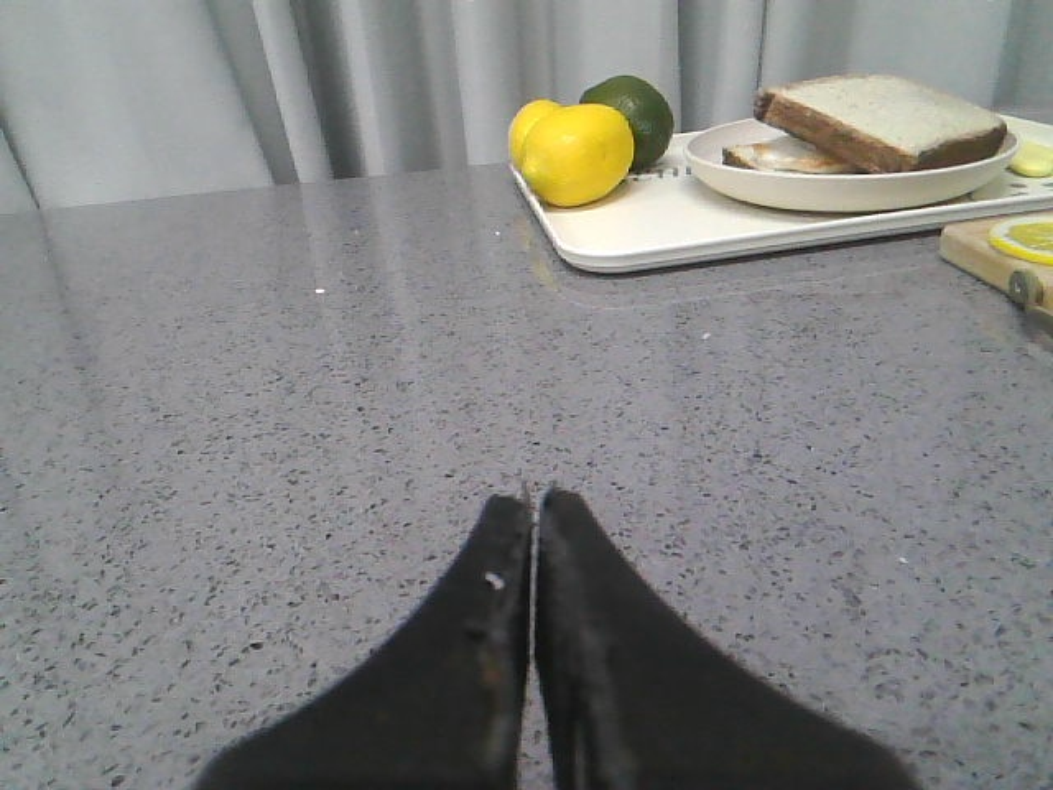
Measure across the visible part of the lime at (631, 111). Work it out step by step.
True size: about 6.8 cm
Edges: (608, 79), (662, 152)
Size in the image = sqrt((662 - 608)^2 + (152 - 79)^2) = 91 px
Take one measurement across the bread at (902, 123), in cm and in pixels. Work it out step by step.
True size: about 14.5 cm
Edges: (764, 123), (1004, 123)
Size in the image = 1004 - 764 = 240 px
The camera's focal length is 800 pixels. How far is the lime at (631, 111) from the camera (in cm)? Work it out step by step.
Depth = focal length * true size / size in the image = 800 * 6.8 / 91 = 59.8 cm
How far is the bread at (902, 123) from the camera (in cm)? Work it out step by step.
Depth = focal length * true size / size in the image = 800 * 14.5 / 240 = 48.3 cm
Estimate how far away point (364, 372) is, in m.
0.343
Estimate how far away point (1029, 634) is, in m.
0.189
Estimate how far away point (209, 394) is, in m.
0.339
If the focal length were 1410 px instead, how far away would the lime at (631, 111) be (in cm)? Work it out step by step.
Depth = focal length * true size / size in the image = 1410 * 6.8 / 91 = 105.4 cm
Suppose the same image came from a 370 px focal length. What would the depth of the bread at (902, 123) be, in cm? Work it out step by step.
Depth = focal length * true size / size in the image = 370 * 14.5 / 240 = 22.4 cm
